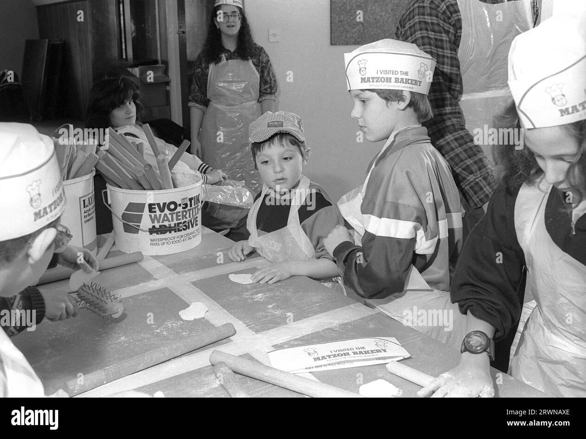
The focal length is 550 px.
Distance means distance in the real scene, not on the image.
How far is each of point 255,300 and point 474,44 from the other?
1494 mm

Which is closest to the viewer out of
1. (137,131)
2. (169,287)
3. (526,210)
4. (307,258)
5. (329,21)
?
(526,210)

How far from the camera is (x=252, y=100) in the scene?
3378mm

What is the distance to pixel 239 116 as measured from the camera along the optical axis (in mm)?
3336

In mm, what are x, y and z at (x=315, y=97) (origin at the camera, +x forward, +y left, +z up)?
(3868, -159, 853)

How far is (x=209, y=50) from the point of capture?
10.9 feet

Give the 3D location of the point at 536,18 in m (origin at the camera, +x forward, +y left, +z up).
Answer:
(2.34, -1.02, 0.85)

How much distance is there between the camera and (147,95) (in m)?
3.53

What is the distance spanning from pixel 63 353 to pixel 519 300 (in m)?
0.95

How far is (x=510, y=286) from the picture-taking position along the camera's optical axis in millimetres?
1094

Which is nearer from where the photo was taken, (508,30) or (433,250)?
(433,250)

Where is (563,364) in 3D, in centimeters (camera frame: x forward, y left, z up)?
(104, -51, -27)

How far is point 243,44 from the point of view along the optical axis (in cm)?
331

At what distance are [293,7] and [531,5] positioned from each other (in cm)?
184

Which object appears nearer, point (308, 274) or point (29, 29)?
point (308, 274)

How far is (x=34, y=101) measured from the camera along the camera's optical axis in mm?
2339

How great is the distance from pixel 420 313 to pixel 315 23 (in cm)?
286

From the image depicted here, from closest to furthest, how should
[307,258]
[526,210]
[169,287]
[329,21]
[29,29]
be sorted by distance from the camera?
[526,210] → [169,287] → [307,258] → [29,29] → [329,21]

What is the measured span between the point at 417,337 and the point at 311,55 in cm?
307

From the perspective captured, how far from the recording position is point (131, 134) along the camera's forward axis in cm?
268

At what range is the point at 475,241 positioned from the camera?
1.12 metres
